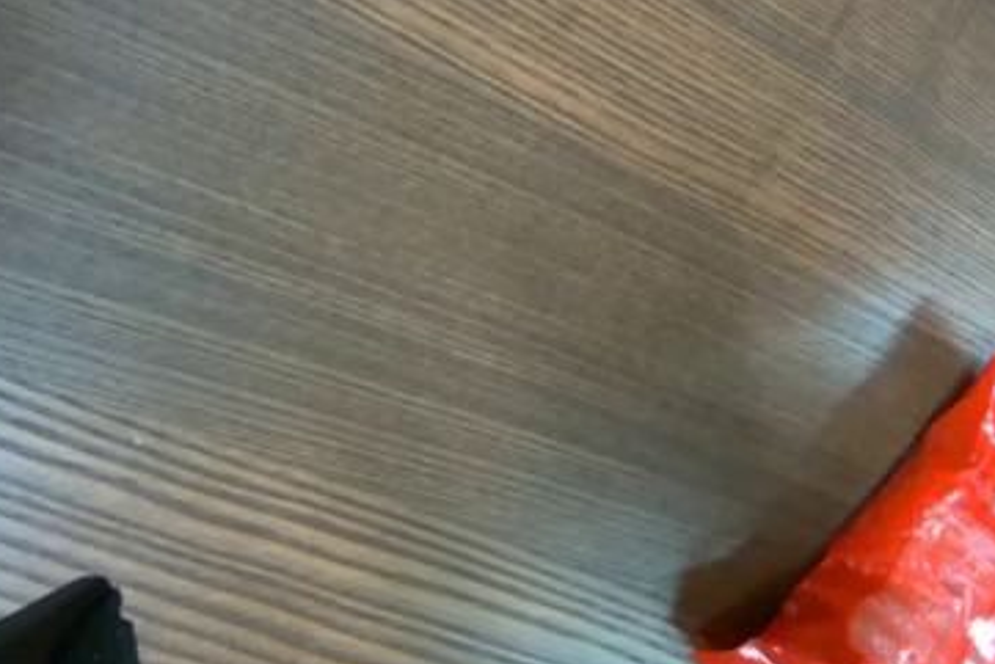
If the hand keeps moving straight where it points, how far until the fingertips are level with the packet at <924, 615>? Measure in millimetres. 148
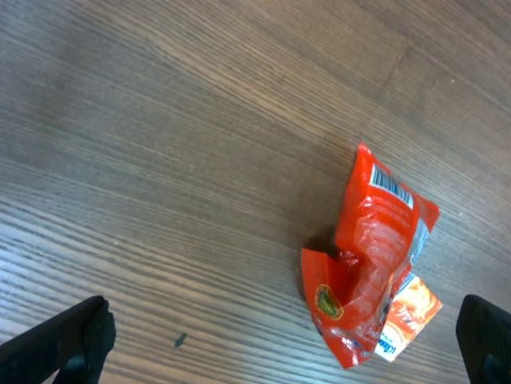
If the hand keeps moving straight where it points, how far until the fingertips are level with the white barcode label? Measure in millimetres. 156
